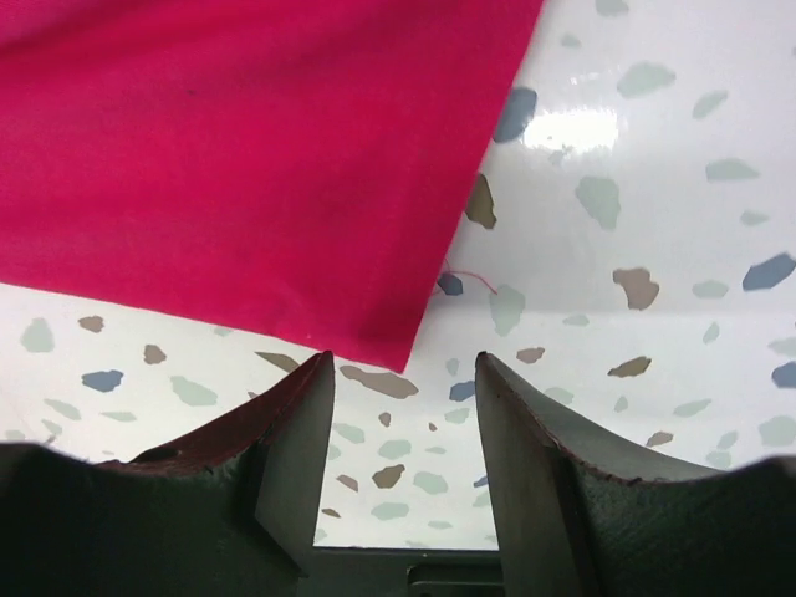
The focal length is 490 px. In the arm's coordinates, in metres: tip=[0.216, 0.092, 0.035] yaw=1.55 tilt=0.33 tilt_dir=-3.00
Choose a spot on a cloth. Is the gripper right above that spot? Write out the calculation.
Cloth: at (246, 164)
Going straight down, the gripper lands at: (408, 321)
Offset right in the image ≈ -0.046 m
Offset up in the image ≈ 0.055 m
Image right, in the arm's axes = (cos(yaw), sin(yaw)) = (cos(1.55), sin(1.55)) = (0.021, 1.000)
Image up, in the arm's axes = (-sin(yaw), cos(yaw)) = (-1.000, 0.021)
Move = offset right × image right + offset up × image up = -0.046 × (0.021, 1.000) + 0.055 × (-1.000, 0.021) = (-0.056, -0.045) m
Target = tip + move = (0.216, 0.092) + (-0.056, -0.045) = (0.160, 0.047) m
Distance to move = √((-0.056)² + (-0.045)²) = 0.072 m
Lined up (within 0.02 m)? 0.072 ≥ 0.02, so no
